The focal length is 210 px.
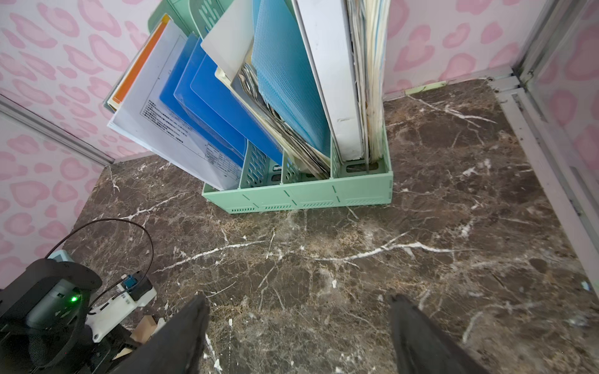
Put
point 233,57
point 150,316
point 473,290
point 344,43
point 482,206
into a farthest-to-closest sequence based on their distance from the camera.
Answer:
point 150,316
point 482,206
point 473,290
point 233,57
point 344,43

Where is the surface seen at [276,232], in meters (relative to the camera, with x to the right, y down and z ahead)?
(-0.039, 0.080, 0.402)

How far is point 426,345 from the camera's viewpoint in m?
0.069

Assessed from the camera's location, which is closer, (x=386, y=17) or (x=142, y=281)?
(x=386, y=17)

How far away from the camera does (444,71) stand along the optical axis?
0.427 metres

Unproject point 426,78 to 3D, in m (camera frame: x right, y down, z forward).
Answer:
(0.271, -0.214, 0.441)

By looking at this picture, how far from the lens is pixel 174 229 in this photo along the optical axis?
499 mm

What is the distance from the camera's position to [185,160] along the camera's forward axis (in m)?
0.319

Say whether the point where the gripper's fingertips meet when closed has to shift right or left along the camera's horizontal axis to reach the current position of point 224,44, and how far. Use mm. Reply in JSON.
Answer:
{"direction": "left", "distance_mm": 82}

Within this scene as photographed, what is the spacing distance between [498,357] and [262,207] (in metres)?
0.377

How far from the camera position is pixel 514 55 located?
1.289ft

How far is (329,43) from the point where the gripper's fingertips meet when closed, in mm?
231

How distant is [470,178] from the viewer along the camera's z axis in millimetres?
328

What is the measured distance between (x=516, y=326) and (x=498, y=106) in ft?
1.045

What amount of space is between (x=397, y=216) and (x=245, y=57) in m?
0.305

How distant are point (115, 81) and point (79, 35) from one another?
0.306 ft

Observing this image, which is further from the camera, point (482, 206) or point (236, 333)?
point (236, 333)

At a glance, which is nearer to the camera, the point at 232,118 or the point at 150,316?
the point at 232,118

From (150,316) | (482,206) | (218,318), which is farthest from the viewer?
(150,316)

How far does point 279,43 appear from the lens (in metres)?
0.239

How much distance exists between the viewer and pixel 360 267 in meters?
0.327

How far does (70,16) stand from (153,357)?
61.0 cm

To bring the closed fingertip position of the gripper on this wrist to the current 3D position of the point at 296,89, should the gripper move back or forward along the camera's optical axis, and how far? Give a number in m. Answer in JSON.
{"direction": "forward", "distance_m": 0.169}

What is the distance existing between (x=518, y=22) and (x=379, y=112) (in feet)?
1.013

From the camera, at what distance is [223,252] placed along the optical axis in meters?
0.424

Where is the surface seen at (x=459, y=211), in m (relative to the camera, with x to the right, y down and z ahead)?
(0.244, 0.033, 0.314)

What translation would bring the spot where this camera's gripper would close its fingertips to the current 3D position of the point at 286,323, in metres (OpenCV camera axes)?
(-0.017, 0.148, 0.233)
